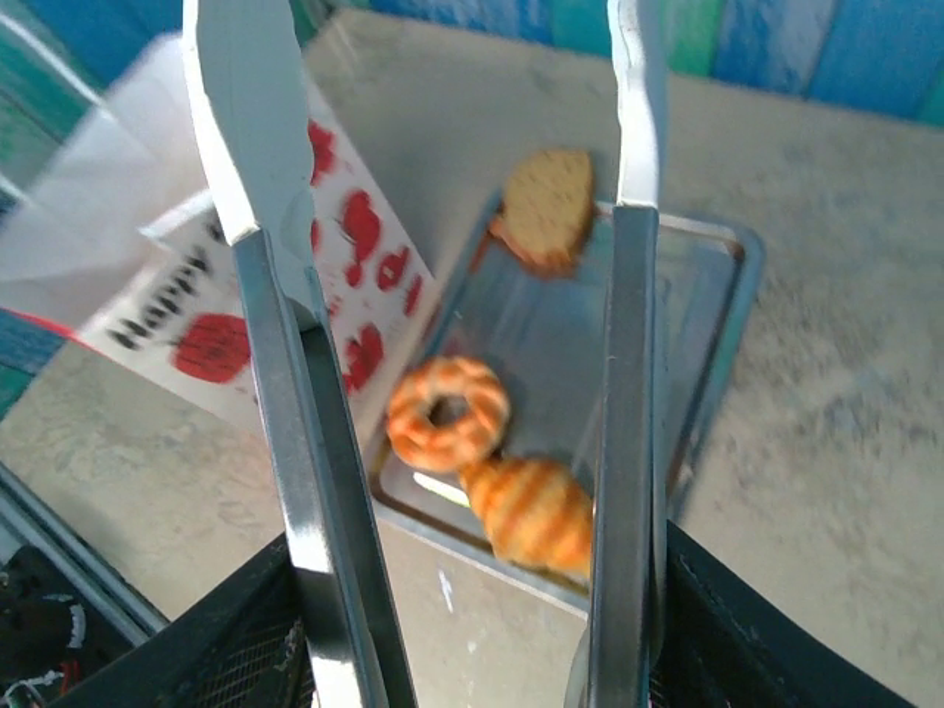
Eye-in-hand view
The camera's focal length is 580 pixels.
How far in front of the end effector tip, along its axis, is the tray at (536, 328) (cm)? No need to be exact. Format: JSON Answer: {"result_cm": 40}
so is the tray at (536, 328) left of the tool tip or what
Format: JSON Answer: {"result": false}
